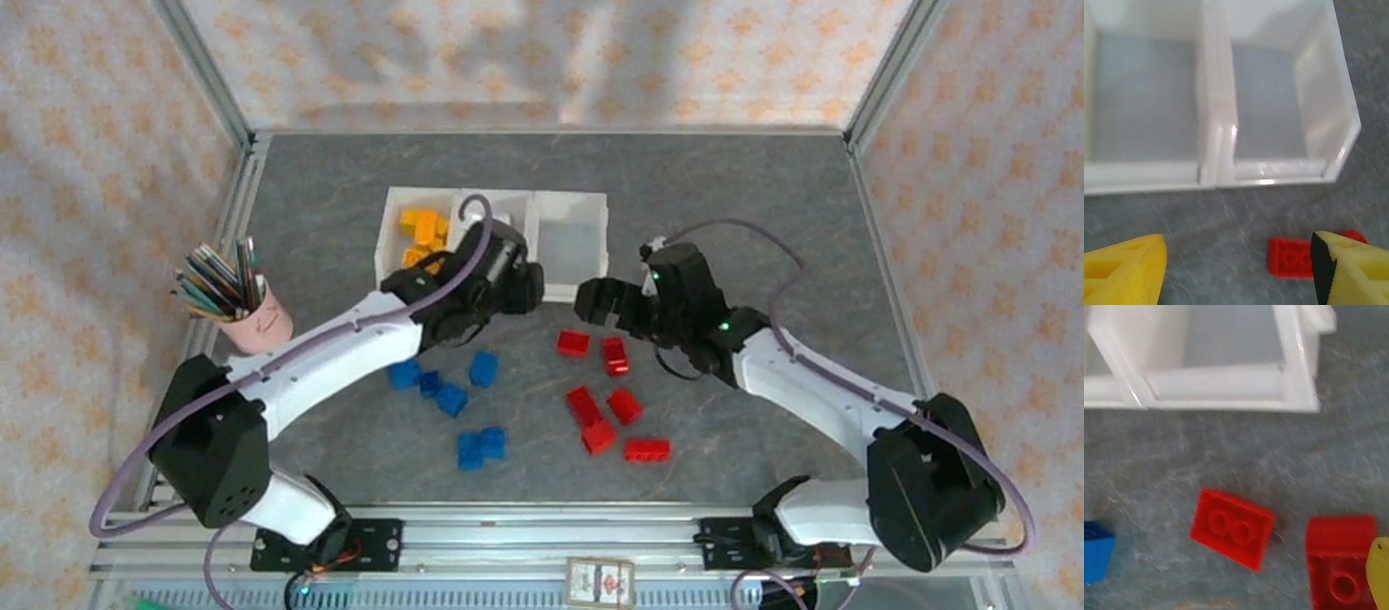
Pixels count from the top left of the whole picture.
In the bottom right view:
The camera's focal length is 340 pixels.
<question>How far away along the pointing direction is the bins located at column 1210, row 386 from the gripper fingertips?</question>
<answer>12.0 cm.</answer>
